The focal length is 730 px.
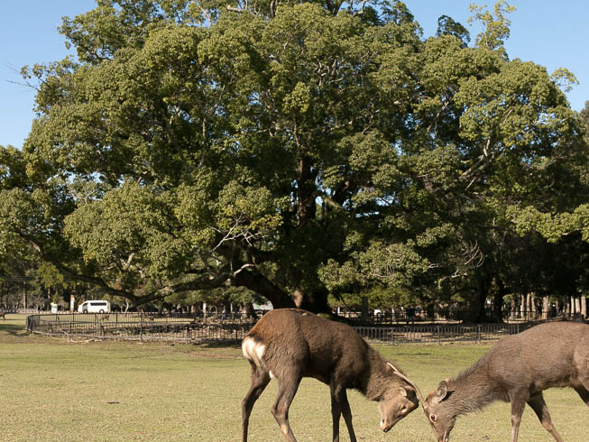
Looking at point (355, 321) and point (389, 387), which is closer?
point (389, 387)

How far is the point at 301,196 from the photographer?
124 feet

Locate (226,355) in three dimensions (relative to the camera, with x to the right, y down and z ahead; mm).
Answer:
(-2463, 4898, 26788)

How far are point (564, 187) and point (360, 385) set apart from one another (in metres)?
36.8

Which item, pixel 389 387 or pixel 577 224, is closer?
pixel 389 387

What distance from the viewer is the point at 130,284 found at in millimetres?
34587

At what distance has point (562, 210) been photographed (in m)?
38.7

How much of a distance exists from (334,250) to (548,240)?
10359mm

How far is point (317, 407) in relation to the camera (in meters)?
13.3

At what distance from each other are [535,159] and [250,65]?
50.0 feet

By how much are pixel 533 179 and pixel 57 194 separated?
23151 millimetres

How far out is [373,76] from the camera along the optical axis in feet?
106

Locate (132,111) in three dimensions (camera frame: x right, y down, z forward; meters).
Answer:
(-6.71, -4.54, 30.04)

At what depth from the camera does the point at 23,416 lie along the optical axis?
11.4m

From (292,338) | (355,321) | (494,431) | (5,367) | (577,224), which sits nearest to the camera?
(292,338)

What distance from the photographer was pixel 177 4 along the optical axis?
35429 millimetres

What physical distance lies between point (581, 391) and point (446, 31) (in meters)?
33.9

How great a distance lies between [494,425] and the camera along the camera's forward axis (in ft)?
38.3

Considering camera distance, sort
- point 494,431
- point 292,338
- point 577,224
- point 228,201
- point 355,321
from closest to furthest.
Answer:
point 292,338 < point 494,431 < point 228,201 < point 577,224 < point 355,321

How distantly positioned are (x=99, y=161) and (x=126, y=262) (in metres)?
4.71

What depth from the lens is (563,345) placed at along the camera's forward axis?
8305 mm

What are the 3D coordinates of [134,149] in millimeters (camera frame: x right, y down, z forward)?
(-6799, -3061, 31004)

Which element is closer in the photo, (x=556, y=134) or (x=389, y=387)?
(x=389, y=387)
